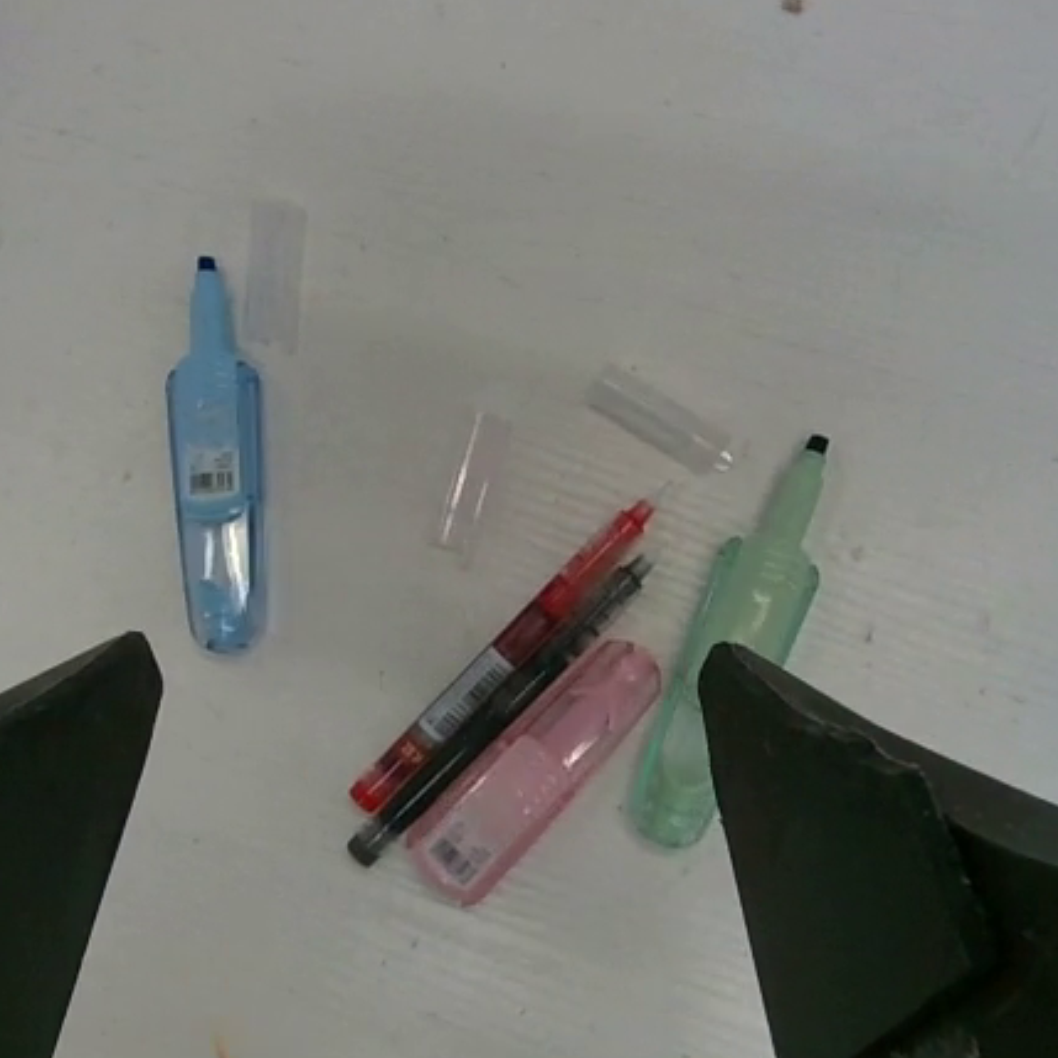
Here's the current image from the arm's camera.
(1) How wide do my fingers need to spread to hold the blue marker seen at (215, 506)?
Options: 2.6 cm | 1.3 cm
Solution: 2.6 cm
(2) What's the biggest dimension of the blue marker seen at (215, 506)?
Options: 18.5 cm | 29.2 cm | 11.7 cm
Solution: 11.7 cm
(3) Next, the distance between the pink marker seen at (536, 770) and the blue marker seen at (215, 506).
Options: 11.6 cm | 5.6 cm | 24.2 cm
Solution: 11.6 cm
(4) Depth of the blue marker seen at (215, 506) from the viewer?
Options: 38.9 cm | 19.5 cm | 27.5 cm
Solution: 27.5 cm
